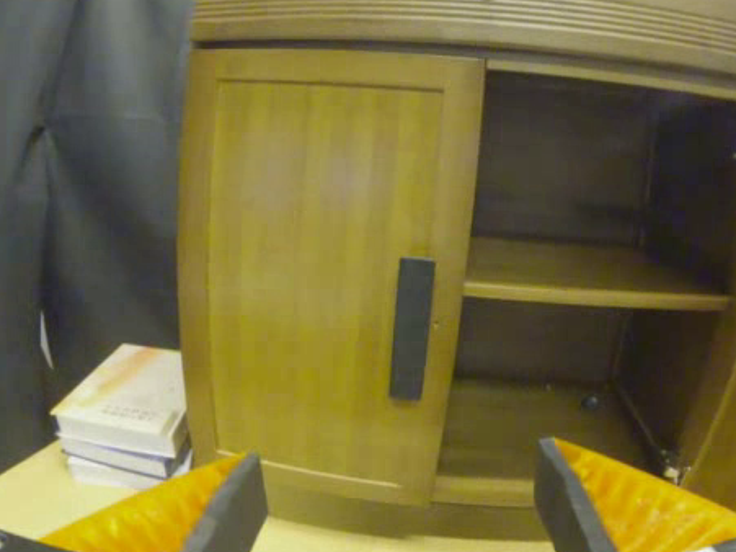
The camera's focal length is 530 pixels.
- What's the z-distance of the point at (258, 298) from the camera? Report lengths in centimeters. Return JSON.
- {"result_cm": 52.3}
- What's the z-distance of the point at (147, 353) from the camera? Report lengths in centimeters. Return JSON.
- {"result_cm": 83.9}
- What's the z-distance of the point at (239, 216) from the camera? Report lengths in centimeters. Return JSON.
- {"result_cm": 50.1}
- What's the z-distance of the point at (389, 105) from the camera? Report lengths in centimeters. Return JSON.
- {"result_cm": 44.0}
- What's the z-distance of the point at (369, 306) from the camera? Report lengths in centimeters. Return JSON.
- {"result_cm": 49.9}
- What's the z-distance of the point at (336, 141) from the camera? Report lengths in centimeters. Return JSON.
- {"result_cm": 46.0}
